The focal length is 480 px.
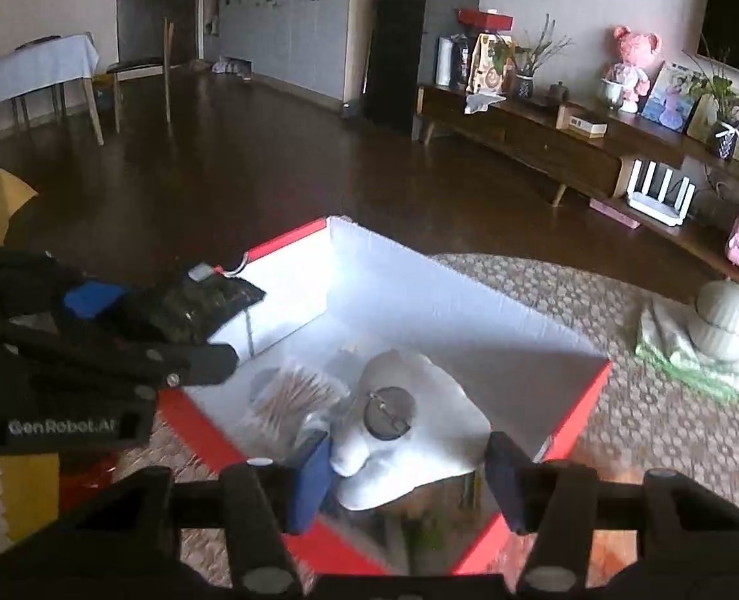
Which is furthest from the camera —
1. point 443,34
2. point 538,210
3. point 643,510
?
point 443,34

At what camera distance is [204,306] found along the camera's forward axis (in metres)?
0.197

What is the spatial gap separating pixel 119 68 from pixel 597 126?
2.810 m

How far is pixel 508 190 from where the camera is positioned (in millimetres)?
2036

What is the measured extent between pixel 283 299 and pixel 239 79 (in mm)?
4243

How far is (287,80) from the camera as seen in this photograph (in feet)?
11.164

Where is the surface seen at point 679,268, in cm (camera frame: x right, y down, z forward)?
(118.7, -14.1, 157.3)

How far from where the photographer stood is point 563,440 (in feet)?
0.880

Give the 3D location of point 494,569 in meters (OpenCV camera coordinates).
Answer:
(0.079, 0.175, 0.270)

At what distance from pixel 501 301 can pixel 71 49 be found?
291.6cm

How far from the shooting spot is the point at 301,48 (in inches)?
122.12

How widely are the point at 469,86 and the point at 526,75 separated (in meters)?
0.286

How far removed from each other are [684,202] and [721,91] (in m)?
0.472

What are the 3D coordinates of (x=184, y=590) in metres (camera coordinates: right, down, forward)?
(-0.025, 0.036, 0.050)

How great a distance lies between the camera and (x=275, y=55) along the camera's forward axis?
3430 mm

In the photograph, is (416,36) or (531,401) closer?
(531,401)

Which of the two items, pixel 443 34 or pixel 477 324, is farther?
pixel 443 34

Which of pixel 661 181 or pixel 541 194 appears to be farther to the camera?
pixel 541 194

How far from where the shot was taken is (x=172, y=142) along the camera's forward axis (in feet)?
8.363

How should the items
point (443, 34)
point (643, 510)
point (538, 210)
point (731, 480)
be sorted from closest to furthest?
1. point (643, 510)
2. point (731, 480)
3. point (538, 210)
4. point (443, 34)

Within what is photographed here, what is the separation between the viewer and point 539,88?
2.033m

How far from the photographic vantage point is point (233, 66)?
4093 millimetres

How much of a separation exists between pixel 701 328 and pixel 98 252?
1.793 metres
